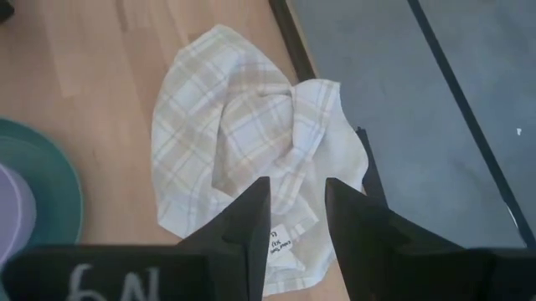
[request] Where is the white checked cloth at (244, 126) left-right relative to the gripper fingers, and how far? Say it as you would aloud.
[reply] Four centimetres to the left
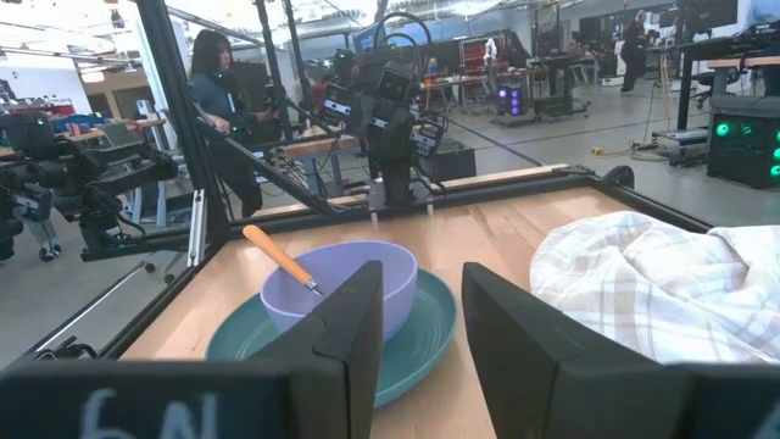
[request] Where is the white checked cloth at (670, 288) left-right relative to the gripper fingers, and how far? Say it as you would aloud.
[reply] Twenty-three centimetres to the right
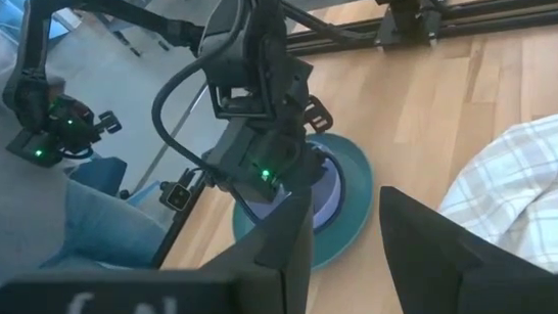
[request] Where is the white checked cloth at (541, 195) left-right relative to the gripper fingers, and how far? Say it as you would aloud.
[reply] Twenty-five centimetres to the right
